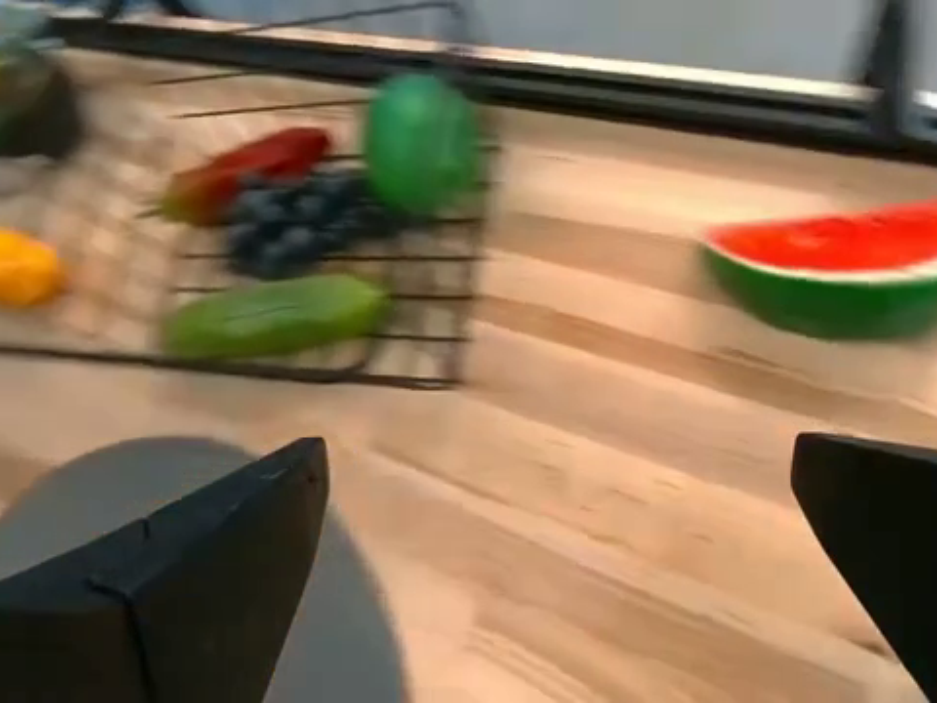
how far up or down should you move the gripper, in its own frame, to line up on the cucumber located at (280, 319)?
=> 2.3 inches down
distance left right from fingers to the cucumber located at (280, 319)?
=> 5.7 inches left
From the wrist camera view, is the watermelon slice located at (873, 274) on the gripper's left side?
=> no
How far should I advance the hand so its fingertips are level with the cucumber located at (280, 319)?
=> approximately 10.2 inches
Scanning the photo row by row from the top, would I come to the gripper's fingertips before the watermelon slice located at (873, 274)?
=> no
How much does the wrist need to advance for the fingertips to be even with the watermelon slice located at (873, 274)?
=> approximately 6.8 inches
